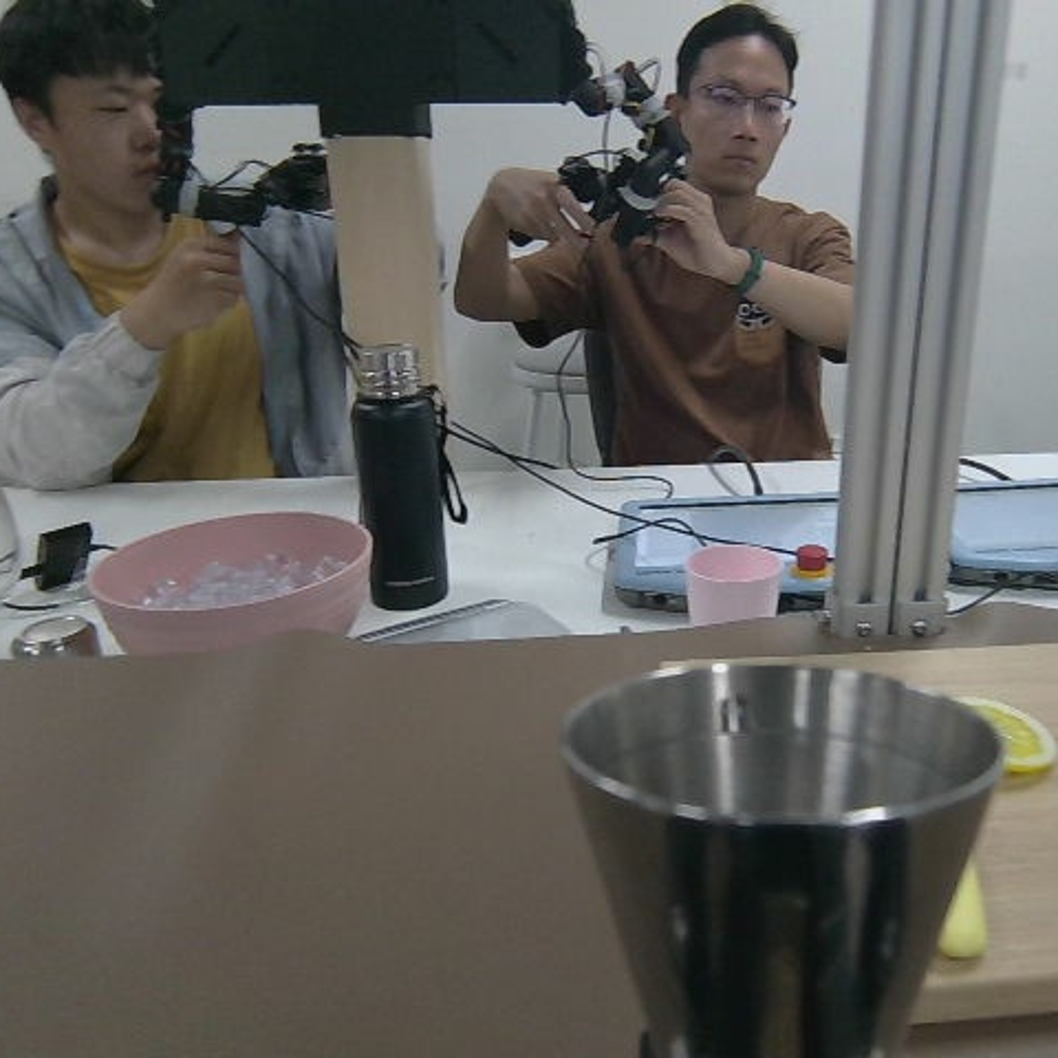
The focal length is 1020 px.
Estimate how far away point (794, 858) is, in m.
0.165
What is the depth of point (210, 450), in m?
1.401
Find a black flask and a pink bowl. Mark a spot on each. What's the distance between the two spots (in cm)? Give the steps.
Black flask: pixel (395, 413), depth ≈ 84.4 cm
Pink bowl: pixel (239, 541), depth ≈ 84.6 cm
Gap in the image plane ≈ 16.7 cm
Depth gap = 84.6 - 84.4 = 0.2 cm
Straight-line distance = √(gap in the image plane² + depth gap²) = √(16.7² + 0.2²) = 16.7 cm
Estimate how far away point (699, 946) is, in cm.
17.7
